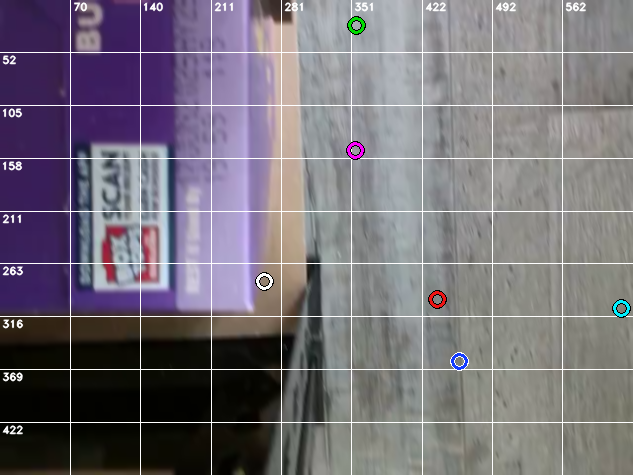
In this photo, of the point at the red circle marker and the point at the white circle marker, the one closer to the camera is the point at the white circle marker.
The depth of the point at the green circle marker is 36.5 cm.
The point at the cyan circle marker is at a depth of 37.0 cm.
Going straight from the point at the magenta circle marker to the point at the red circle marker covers 10.7 cm.
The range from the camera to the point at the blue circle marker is 37.9 cm.
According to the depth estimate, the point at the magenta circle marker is 37.2 cm from the camera.
